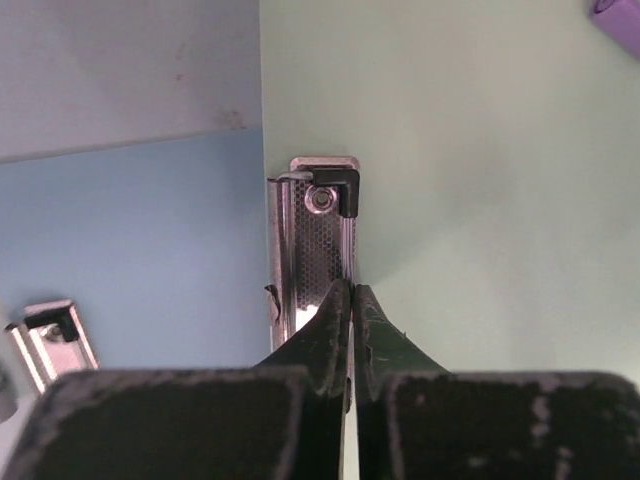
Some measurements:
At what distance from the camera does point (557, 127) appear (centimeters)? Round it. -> The camera is 17 centimeters from point (557, 127).
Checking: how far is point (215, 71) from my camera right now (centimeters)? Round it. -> Its depth is about 17 centimeters.
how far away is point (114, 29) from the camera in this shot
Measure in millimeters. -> Somewhere near 162 millimeters.
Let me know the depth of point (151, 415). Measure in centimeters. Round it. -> Depth: 3 centimeters.
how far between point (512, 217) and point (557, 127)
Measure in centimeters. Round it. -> It's about 4 centimeters.
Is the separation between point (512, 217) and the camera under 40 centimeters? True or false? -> True.
